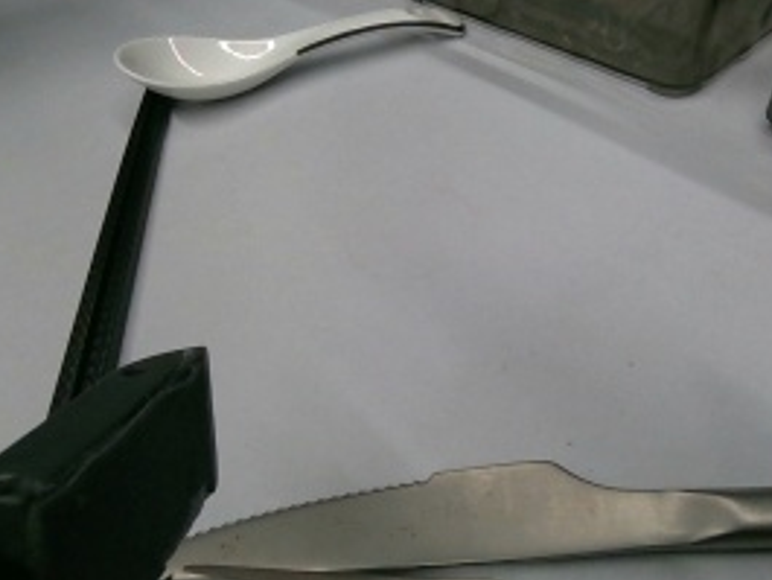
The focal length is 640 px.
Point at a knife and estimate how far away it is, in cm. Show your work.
Location: (505, 511)
Edges: (500, 466), (505, 559)
Size in pixels = √((505 - 500)² + (559 - 466)²) = 93 px
True size ≈ 1.9 cm
Distance = focal length · true size / size in pixels = 640 · 1.9 / 93 = 13.1 cm
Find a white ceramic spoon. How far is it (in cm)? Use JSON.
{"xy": [190, 68], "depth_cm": 24.6}
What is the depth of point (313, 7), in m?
0.297
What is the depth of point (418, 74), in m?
0.243
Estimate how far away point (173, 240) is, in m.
0.200
